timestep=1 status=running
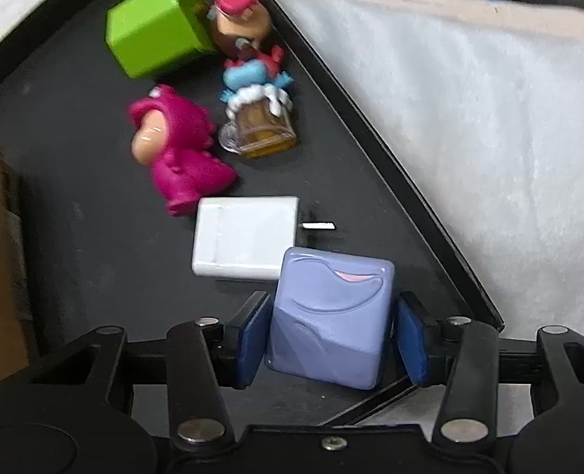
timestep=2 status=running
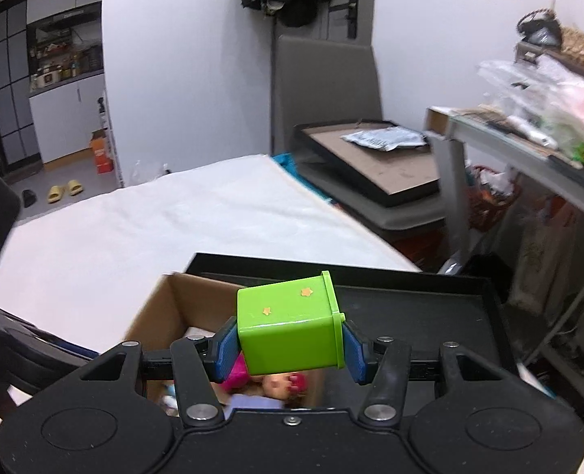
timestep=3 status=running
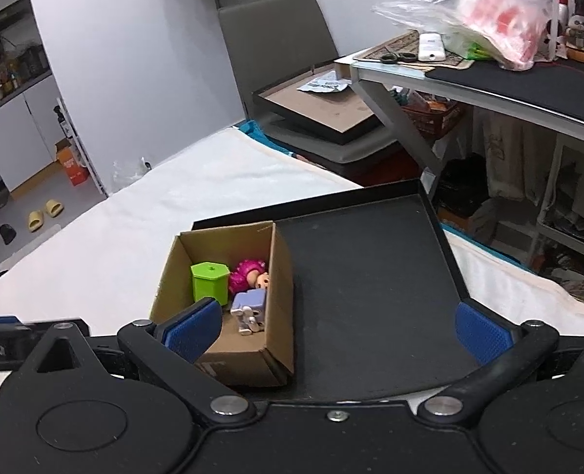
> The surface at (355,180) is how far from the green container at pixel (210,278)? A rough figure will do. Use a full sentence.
In the real scene, the green container at pixel (210,278) and the surface at (355,180) are separated by 494 millimeters, point to point.
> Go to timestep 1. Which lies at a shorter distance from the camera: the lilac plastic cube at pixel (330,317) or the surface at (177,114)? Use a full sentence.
The lilac plastic cube at pixel (330,317) and the surface at (177,114) differ in depth, and the closer of them is the lilac plastic cube at pixel (330,317).
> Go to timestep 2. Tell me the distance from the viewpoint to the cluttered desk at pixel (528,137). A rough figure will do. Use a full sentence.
The range from the camera to the cluttered desk at pixel (528,137) is 293 millimeters.
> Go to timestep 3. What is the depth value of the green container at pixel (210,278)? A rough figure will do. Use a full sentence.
Along the camera's viewing axis, the green container at pixel (210,278) is 477 millimeters out.
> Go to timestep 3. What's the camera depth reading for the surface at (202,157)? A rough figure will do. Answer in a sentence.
The distance from the camera to the surface at (202,157) comes out to 921 millimeters.
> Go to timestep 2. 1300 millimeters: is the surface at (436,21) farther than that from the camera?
no
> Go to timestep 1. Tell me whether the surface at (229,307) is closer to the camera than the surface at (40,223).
yes
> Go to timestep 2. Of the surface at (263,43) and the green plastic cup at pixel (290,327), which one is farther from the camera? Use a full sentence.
Between the green plastic cup at pixel (290,327) and the surface at (263,43), the one lying at greater depth is the surface at (263,43).
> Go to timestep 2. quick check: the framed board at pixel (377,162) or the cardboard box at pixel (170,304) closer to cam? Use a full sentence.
In the comparison between the framed board at pixel (377,162) and the cardboard box at pixel (170,304), the closer to the camera is the cardboard box.
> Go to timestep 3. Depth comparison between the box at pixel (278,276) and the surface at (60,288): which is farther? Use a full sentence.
Of the box at pixel (278,276) and the surface at (60,288), the camera is farther from the surface at (60,288).
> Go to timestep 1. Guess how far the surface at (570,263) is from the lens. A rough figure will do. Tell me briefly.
The surface at (570,263) sits 162 millimeters from the camera.
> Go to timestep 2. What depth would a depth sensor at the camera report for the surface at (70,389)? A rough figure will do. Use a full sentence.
The camera sees the surface at (70,389) at a depth of 52 millimeters.
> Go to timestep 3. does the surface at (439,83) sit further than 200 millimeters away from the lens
yes
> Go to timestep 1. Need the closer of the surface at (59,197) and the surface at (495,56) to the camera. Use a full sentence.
Of the surface at (59,197) and the surface at (495,56), nearest the camera position is the surface at (495,56).
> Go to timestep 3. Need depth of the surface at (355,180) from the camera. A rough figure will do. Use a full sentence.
The z-distance from the camera to the surface at (355,180) is 852 millimeters.
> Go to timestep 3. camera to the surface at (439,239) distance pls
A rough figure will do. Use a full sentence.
The surface at (439,239) has a depth from the camera of 516 millimeters.
